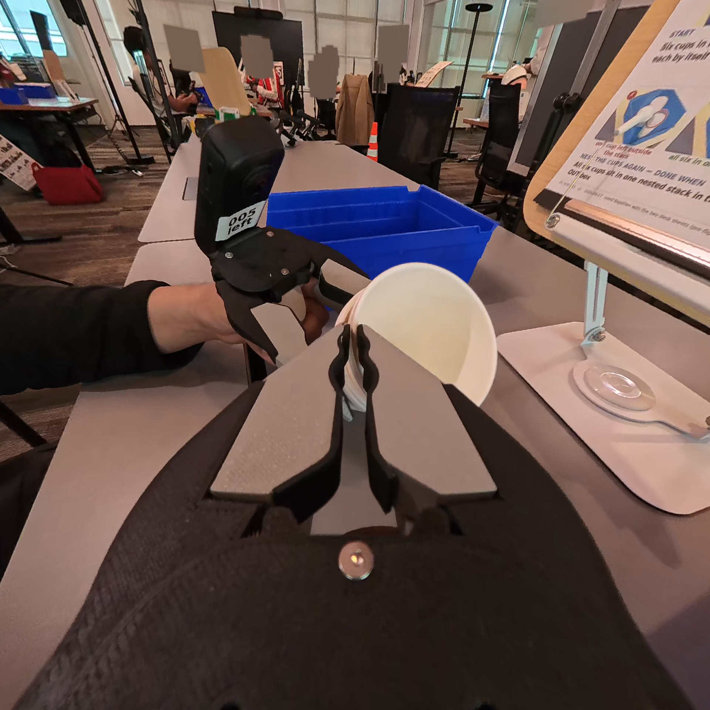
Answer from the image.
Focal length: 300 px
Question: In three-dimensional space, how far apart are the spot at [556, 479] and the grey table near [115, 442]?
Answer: Roughly 376 millimetres

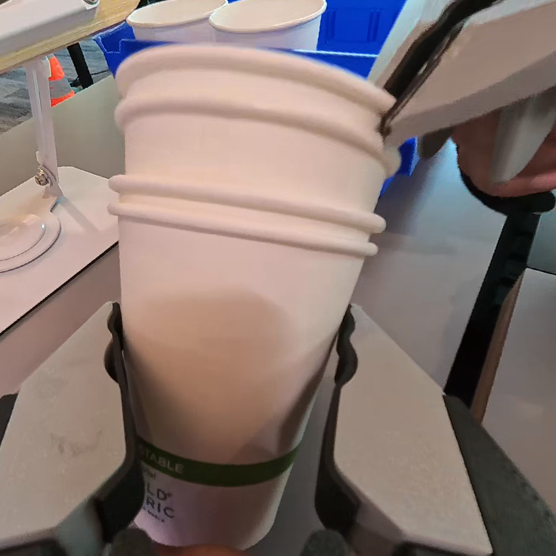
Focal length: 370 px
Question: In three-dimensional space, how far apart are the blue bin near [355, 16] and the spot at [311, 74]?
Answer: Roughly 423 millimetres

